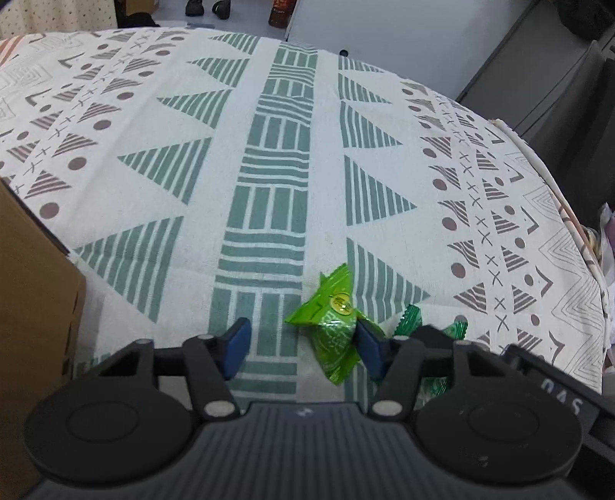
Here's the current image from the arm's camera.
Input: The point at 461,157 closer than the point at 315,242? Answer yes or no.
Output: no
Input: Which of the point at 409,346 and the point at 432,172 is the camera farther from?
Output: The point at 432,172, I'd say.
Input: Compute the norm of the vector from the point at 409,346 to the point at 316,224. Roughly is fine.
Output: About 12 centimetres, straight-line.
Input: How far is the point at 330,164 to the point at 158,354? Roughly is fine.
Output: Roughly 19 centimetres in a straight line.
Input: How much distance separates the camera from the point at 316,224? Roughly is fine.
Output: Roughly 19 centimetres from the viewpoint.
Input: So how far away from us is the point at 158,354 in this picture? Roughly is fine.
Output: Maybe 8 centimetres.
